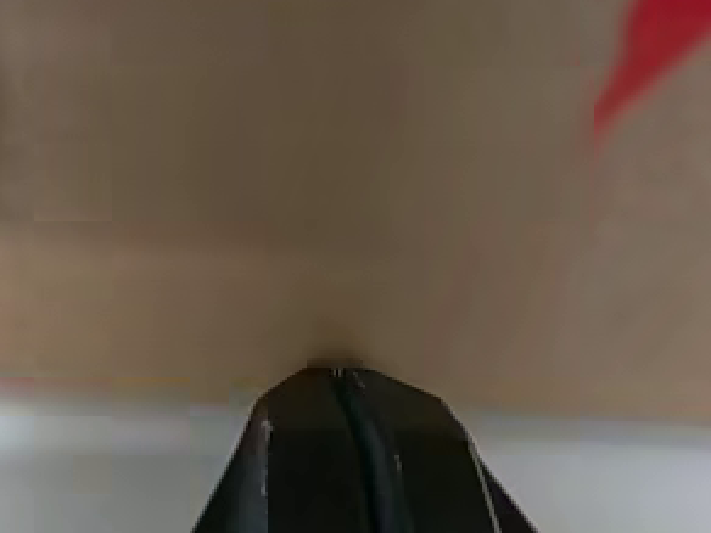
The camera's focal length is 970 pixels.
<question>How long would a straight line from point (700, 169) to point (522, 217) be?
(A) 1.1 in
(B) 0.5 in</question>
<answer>(B) 0.5 in</answer>
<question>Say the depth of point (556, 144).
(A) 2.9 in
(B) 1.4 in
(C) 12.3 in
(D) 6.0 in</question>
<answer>(A) 2.9 in</answer>
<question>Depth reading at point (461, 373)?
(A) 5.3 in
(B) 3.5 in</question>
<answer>(B) 3.5 in</answer>
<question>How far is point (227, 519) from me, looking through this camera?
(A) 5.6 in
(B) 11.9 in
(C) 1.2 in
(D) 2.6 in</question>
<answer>(D) 2.6 in</answer>
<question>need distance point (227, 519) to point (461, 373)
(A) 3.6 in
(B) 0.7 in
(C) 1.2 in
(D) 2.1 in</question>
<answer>(C) 1.2 in</answer>
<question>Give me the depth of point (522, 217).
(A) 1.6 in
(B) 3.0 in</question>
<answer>(B) 3.0 in</answer>
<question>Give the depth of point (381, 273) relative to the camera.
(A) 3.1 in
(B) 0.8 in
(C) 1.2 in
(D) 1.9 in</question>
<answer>(A) 3.1 in</answer>
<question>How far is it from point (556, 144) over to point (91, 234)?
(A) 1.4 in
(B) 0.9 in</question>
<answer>(A) 1.4 in</answer>
